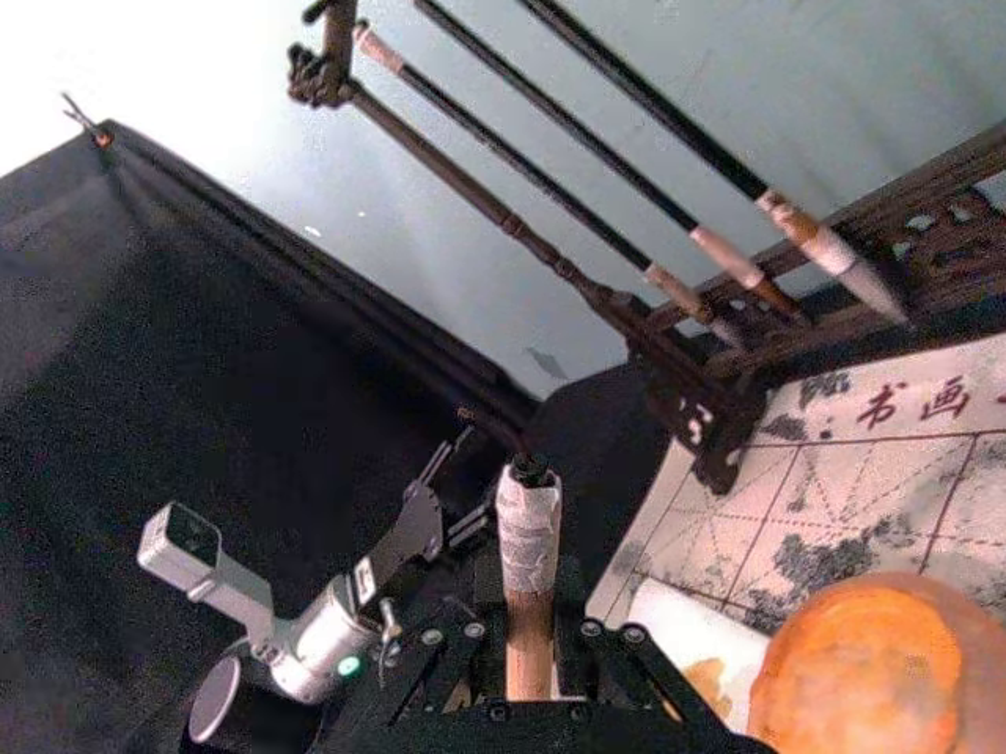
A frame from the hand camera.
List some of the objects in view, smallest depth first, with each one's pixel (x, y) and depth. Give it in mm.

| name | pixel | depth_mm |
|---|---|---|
| calligraphy practice mat | [895, 464] | 278 |
| black curtain | [162, 338] | 940 |

